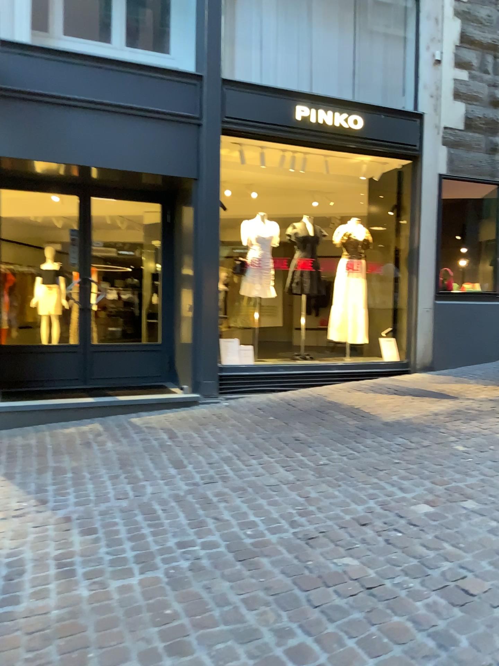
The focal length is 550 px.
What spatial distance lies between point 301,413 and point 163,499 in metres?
2.14

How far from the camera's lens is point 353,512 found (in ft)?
9.04

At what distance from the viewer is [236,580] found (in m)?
2.15

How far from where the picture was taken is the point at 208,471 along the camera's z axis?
352cm

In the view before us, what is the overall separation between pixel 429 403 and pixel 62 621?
379 cm

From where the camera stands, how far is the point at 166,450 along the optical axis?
158 inches

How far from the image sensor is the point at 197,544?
248 cm

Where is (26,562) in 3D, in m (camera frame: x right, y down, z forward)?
(-0.95, 1.01, 2.37)

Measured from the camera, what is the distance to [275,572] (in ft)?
7.20

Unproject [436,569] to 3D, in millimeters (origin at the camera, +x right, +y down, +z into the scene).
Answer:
(728, 943, 2141)

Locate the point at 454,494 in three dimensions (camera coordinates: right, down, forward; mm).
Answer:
(1071, 874, 2873)

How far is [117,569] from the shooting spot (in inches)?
89.7

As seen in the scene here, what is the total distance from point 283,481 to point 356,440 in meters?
0.98

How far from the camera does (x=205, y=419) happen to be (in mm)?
4949

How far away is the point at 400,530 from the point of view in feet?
8.23

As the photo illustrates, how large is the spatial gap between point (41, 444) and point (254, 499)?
2.04 metres
